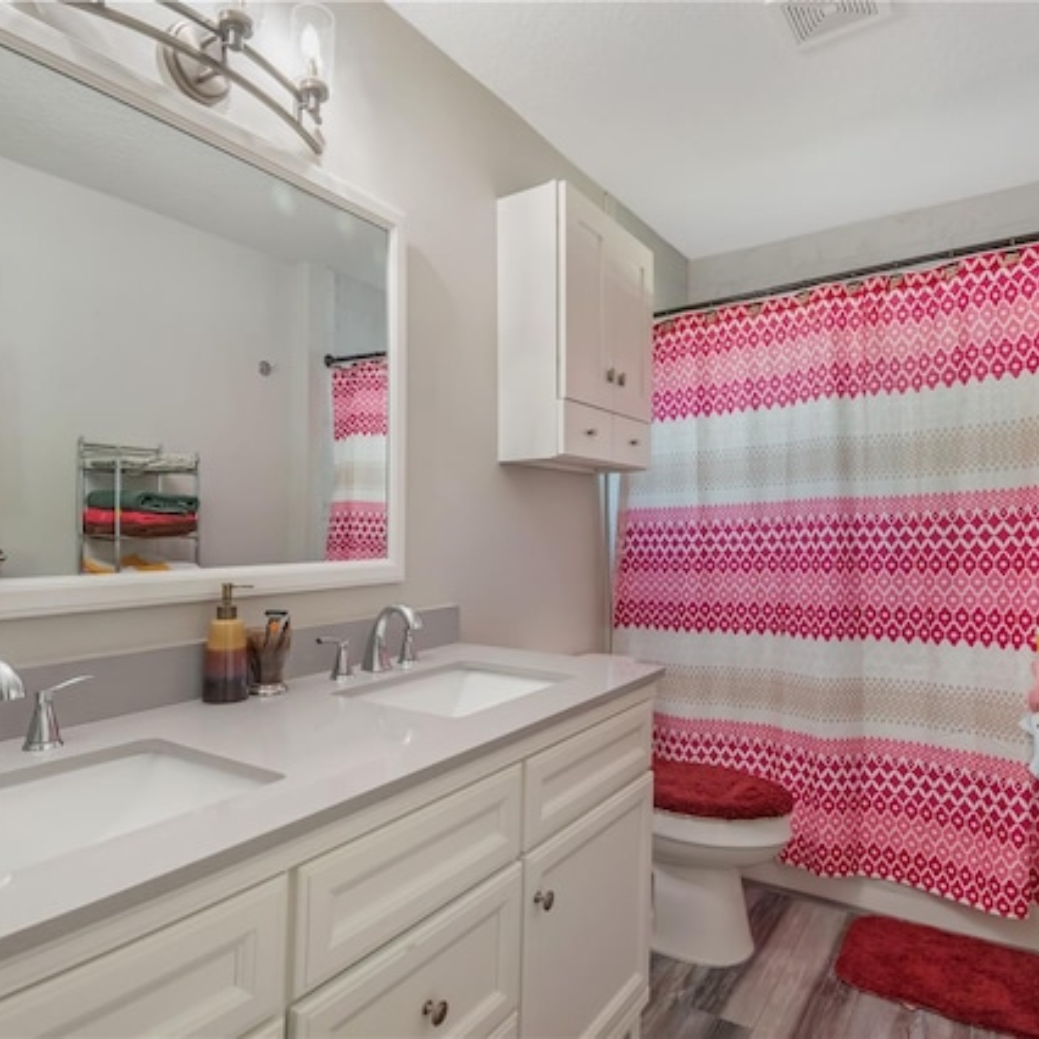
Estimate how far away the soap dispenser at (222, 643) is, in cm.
121.6
